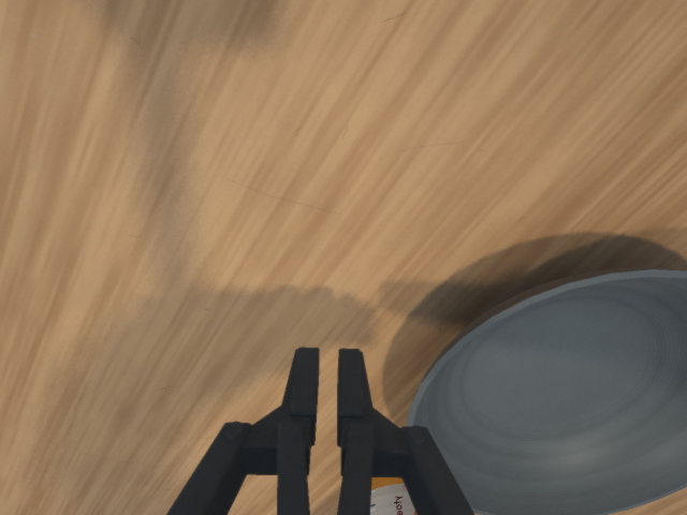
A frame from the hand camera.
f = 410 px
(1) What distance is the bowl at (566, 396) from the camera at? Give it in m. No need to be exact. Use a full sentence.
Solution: The bowl at (566, 396) sits 0.21 m from the camera.
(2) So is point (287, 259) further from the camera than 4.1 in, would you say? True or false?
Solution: true
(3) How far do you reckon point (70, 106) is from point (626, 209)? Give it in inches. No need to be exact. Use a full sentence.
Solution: The Euclidean distance from point (70, 106) to point (626, 209) measures 8 in.
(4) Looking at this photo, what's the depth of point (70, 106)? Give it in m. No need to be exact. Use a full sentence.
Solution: From the lens, point (70, 106) is about 0.14 m away.
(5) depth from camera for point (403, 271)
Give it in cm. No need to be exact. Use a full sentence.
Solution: Point (403, 271) appears at a camera distance of 18 cm.
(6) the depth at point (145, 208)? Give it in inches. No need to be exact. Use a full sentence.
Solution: The estimated depth of point (145, 208) from the camera is 6 in.
